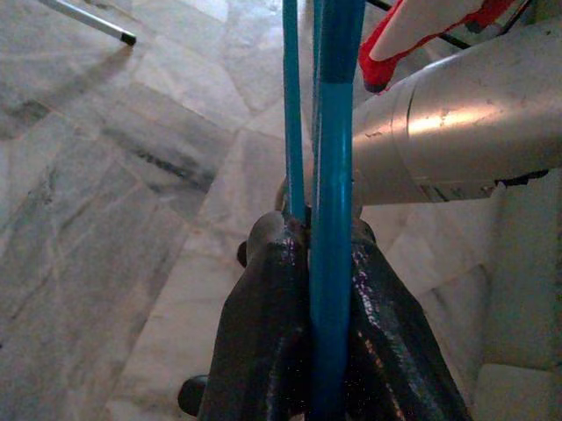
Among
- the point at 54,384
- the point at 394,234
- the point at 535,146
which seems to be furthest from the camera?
the point at 394,234

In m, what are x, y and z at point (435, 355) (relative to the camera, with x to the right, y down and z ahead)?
(0.024, 0.023, 0.057)

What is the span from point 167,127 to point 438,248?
0.71m

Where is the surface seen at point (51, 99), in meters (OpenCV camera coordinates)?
(-0.491, -0.237, 0.738)

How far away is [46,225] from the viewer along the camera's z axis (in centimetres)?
65.9

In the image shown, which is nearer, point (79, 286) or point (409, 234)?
point (79, 286)

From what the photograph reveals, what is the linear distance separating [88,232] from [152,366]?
27.7 cm

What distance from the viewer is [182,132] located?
78.5 cm

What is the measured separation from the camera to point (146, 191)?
0.72m

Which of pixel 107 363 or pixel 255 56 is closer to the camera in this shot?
pixel 107 363

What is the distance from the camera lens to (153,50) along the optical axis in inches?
32.92

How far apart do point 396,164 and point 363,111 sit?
0.05m

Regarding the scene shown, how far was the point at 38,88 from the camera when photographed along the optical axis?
739mm

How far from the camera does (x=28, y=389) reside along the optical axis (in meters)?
0.58

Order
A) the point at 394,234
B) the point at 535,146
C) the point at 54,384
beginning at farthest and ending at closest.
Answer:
1. the point at 394,234
2. the point at 54,384
3. the point at 535,146

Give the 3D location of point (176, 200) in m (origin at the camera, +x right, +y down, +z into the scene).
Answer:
(-0.222, -0.023, 0.731)

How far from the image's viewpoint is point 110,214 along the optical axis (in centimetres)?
69.1

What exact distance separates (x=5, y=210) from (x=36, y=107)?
226 mm

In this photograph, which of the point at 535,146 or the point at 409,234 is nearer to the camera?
the point at 535,146

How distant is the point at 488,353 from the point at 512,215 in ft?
1.17

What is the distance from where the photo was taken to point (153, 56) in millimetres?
831

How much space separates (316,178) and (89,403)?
701mm

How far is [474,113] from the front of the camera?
202 millimetres
